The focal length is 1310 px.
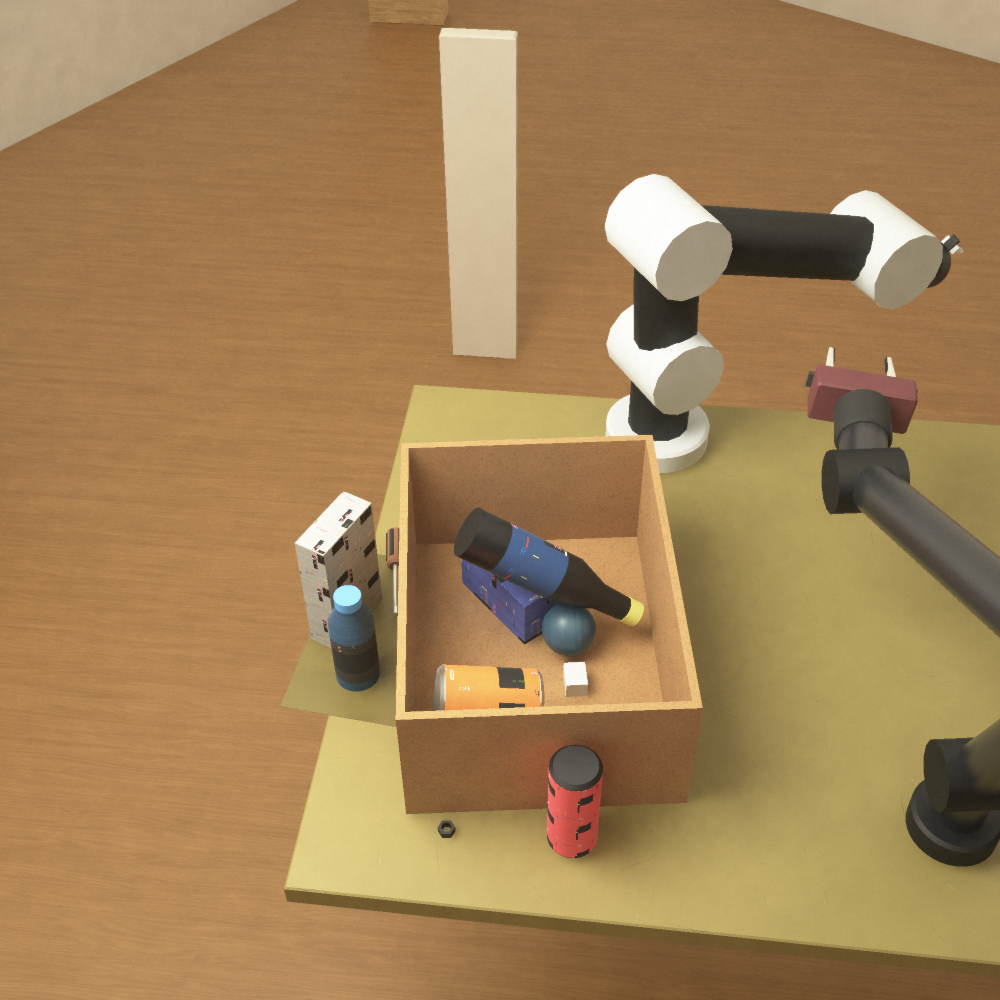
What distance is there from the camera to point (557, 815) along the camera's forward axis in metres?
1.301

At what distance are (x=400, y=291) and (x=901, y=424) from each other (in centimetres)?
196.6

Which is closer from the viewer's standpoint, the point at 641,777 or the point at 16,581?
the point at 641,777

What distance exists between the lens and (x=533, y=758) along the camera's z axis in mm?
1326

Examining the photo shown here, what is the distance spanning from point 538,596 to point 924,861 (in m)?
0.500

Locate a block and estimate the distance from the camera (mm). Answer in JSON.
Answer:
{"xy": [575, 679], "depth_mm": 1484}

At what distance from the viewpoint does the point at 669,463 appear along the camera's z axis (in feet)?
5.715

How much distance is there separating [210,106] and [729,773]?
126.09 inches

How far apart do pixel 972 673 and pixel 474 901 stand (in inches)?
25.22

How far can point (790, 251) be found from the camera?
5.203 feet

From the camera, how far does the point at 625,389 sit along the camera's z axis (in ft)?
9.953

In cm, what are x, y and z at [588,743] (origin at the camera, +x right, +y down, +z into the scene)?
(8.9, 24.5, 131.1)

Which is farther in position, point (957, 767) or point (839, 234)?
point (839, 234)

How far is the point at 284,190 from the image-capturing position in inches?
144.17

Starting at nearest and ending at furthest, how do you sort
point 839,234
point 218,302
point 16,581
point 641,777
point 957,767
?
point 957,767 → point 641,777 → point 839,234 → point 16,581 → point 218,302

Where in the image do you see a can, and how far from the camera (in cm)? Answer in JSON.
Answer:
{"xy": [574, 800], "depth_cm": 127.0}

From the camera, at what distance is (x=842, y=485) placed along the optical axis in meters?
1.410

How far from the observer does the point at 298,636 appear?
2519 millimetres

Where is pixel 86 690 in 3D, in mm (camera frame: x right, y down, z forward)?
(-770, 355, 2432)
